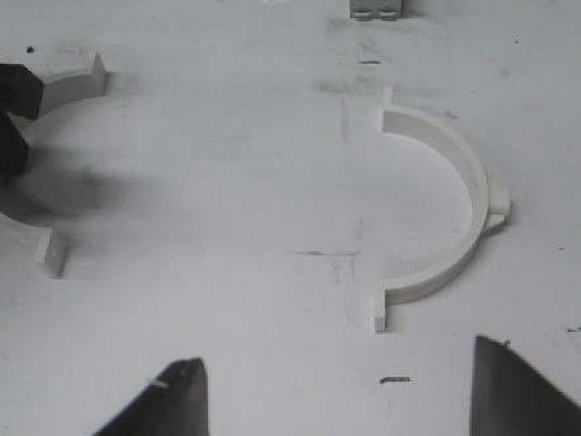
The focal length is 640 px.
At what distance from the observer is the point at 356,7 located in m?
0.440

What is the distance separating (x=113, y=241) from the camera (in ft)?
1.232

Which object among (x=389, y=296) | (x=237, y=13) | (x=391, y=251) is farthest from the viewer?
(x=237, y=13)

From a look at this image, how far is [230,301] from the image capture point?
35.0 centimetres

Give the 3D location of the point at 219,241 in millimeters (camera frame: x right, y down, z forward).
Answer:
(-41, 13, 370)

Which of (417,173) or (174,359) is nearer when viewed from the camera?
(174,359)

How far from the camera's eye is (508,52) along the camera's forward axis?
0.422 meters

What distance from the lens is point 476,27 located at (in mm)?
436

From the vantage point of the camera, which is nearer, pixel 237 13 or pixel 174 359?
pixel 174 359

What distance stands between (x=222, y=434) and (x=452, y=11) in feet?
1.043

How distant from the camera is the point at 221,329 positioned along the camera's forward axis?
34.2cm

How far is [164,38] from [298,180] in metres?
0.154

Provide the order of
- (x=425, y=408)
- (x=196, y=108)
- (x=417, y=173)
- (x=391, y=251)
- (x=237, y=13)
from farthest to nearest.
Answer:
(x=237, y=13) > (x=196, y=108) > (x=417, y=173) > (x=391, y=251) > (x=425, y=408)

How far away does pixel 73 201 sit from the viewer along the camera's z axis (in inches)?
15.45

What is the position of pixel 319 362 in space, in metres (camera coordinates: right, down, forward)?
(0.015, 0.074, 0.328)

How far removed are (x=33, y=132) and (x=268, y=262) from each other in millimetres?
181

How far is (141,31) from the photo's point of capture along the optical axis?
0.461 m

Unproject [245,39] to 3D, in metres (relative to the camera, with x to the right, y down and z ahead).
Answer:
(-0.031, -0.123, 0.449)

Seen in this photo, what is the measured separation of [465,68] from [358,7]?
0.085 meters

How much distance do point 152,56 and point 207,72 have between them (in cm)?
4.2

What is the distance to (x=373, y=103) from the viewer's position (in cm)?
41.2

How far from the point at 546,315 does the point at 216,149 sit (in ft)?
0.710

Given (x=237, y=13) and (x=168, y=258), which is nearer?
(x=168, y=258)
